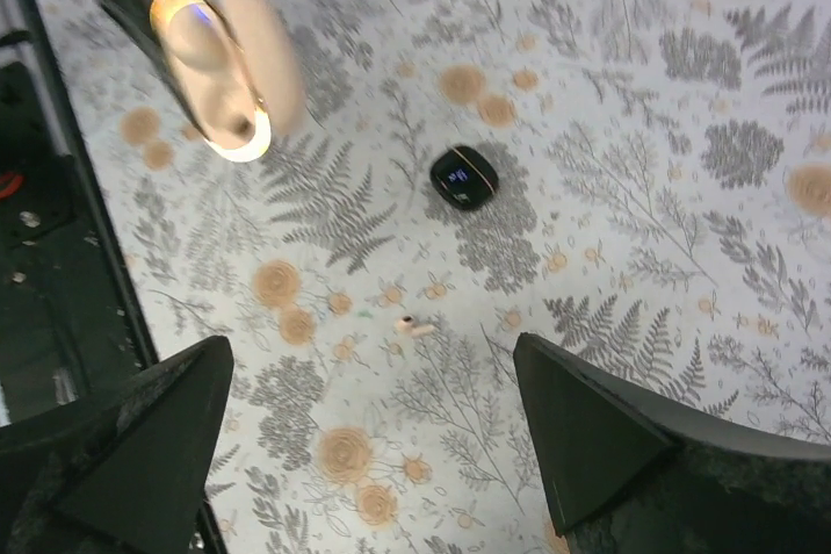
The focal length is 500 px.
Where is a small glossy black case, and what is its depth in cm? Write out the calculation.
Pixel: (463, 174)
Opposite edges: (441, 155), (487, 201)
Apparent size = √((487 − 441)² + (201 − 155)²) = 65 px
Actual size ≈ 5.1 cm
Depth = focal length × actual size / apparent size = 500 × 5.1 / 65 = 39.2 cm
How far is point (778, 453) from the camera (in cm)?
6.2
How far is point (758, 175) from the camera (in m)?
0.39
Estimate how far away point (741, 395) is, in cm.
35.1
